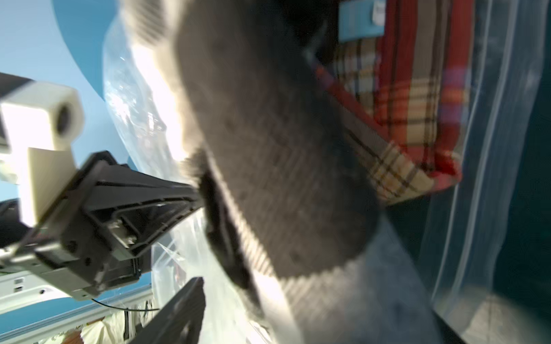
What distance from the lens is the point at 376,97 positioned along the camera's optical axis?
110 mm

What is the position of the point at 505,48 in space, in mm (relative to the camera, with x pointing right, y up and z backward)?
(93, 47, -87)

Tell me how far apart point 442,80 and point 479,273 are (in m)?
0.08

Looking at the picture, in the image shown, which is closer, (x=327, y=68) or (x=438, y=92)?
(x=438, y=92)

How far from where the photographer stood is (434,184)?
0.09m

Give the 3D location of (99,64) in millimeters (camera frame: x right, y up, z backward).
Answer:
(-503, 289, -685)

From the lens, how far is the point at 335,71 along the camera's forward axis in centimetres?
12.4

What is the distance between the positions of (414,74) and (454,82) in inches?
0.63

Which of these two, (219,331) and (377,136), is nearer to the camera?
(377,136)

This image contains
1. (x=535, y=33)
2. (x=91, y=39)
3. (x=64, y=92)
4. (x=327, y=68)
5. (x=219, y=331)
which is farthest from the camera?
(x=91, y=39)

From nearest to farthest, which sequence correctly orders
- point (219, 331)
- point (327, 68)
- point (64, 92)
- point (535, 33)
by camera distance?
1. point (535, 33)
2. point (327, 68)
3. point (64, 92)
4. point (219, 331)

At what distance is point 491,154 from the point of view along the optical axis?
9.2 centimetres

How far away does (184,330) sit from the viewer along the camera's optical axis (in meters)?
0.09

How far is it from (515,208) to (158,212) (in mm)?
235

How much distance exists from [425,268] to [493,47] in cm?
9.8

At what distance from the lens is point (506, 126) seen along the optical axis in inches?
3.45

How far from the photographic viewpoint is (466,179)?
0.10 m

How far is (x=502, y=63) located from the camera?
8.8cm

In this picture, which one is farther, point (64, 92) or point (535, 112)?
point (64, 92)

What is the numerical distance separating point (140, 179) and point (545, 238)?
0.25m

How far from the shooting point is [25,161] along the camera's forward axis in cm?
14.8

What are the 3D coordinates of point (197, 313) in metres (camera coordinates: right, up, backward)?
(-0.031, -0.052, -0.094)
